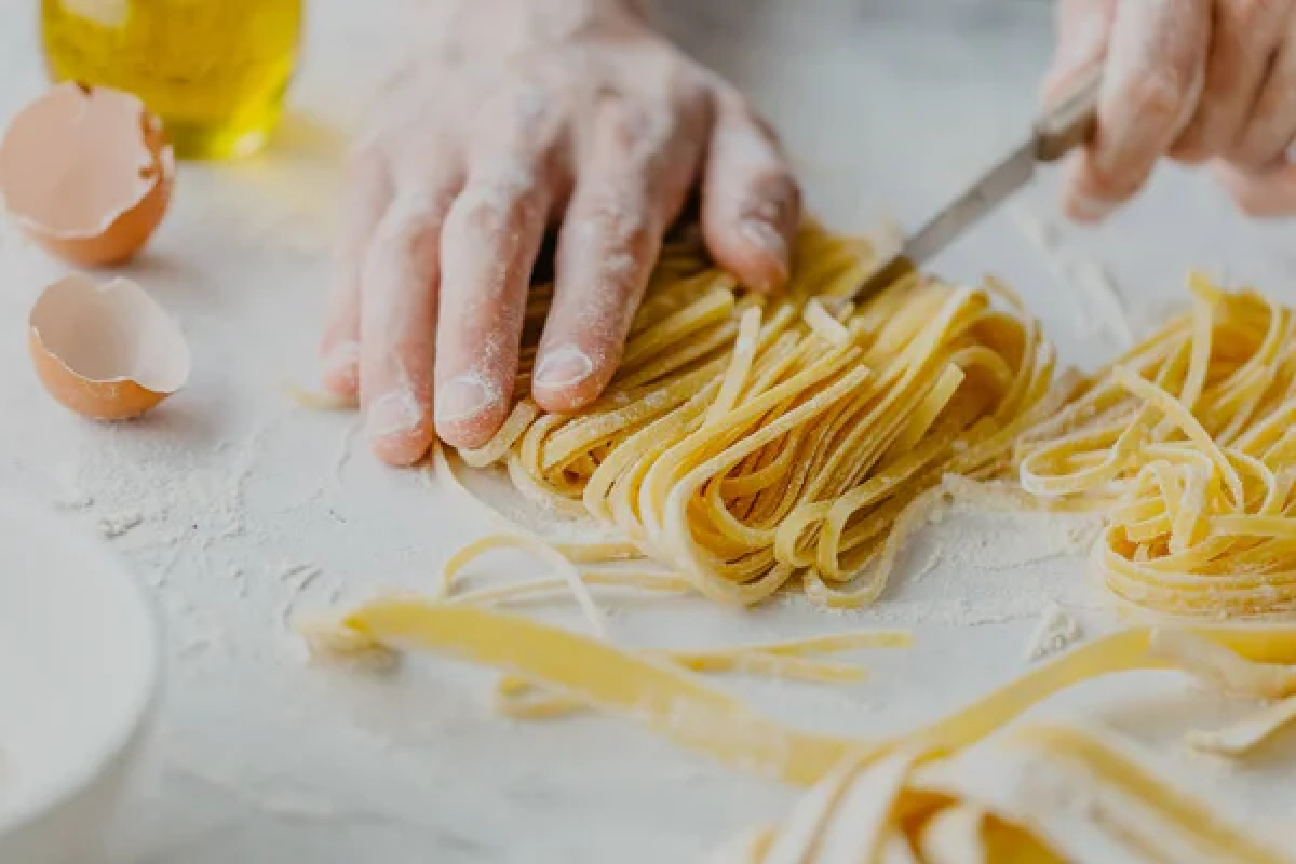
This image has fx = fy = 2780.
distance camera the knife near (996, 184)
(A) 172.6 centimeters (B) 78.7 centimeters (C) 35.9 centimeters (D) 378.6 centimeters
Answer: (B) 78.7 centimeters
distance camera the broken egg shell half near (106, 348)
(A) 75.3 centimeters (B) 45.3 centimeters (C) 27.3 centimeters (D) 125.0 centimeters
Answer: (A) 75.3 centimeters
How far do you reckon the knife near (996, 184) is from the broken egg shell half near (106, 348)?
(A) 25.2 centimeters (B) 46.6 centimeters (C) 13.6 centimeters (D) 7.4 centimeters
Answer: (A) 25.2 centimeters
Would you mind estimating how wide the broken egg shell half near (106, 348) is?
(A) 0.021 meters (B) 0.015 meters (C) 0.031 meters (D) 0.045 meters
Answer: (D) 0.045 meters
